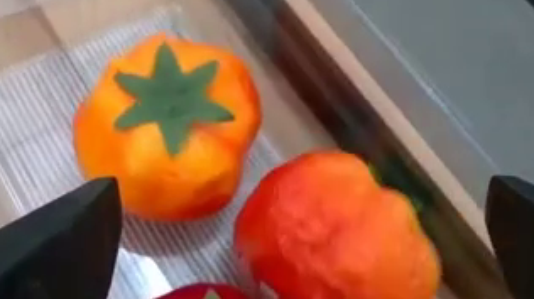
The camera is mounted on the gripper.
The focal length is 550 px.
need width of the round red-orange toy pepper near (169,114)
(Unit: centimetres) 6.6 cm
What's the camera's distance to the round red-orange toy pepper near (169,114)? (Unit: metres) 0.212 m
